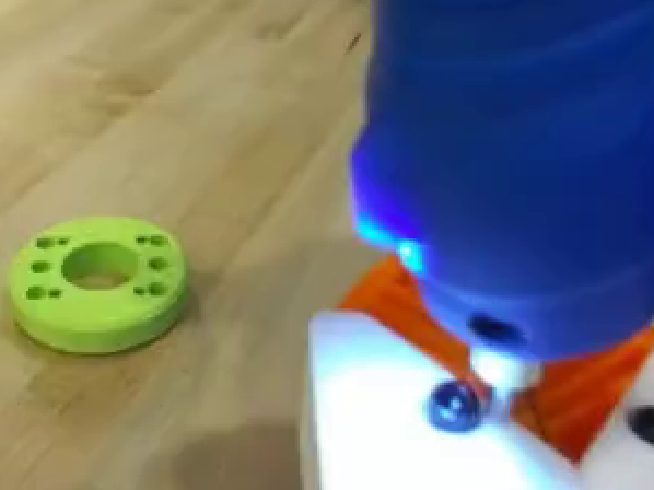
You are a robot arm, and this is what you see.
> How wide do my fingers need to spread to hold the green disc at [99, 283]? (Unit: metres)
Just about 0.085 metres.
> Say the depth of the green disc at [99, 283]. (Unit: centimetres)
41.3 centimetres.
